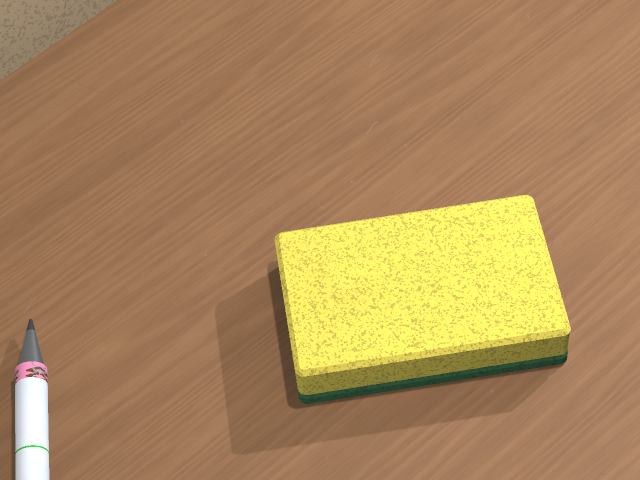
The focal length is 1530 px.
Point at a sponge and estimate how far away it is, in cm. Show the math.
Location: (420, 299)
Edges: (287, 319), (555, 277)
Size in pixels = √((555 − 287)² + (319 − 277)²) = 271 px
Physical size ≈ 10.8 cm
Distance = focal length × physical size / size in pixels = 1530 × 10.8 / 271 = 61.0 cm
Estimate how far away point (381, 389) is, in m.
0.61
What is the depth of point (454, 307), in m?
0.60
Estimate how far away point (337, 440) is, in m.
0.60
